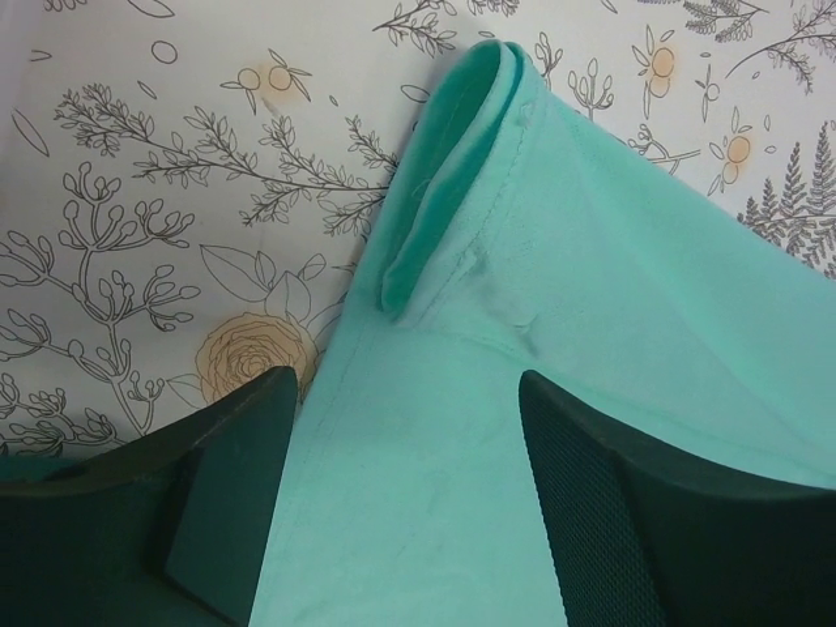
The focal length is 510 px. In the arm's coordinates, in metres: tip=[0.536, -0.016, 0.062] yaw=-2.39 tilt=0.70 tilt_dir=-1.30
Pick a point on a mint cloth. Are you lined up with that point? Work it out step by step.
Mint cloth: at (529, 247)
Where the gripper would land if it went straight down: (364, 339)
Gap right in the picture ≈ 0.064 m
Gap up in the picture ≈ 0.032 m
Picture right, in the arm's axes = (cos(yaw), sin(yaw)) = (cos(-2.39), sin(-2.39)) = (-0.731, -0.683)
Picture up, in the arm's axes = (-sin(yaw), cos(yaw)) = (0.683, -0.731)
Move = gap right × picture right + gap up × picture up = 0.064 × (-0.731, -0.683) + 0.032 × (0.683, -0.731) = (-0.025, -0.067) m
New position = tip + move = (0.536, -0.016) + (-0.025, -0.067) = (0.511, -0.083) m
Distance to move = √((-0.025)² + (-0.067)²) = 0.072 m
Lined up (within 0.02 m)? 0.072 ≥ 0.02, so no
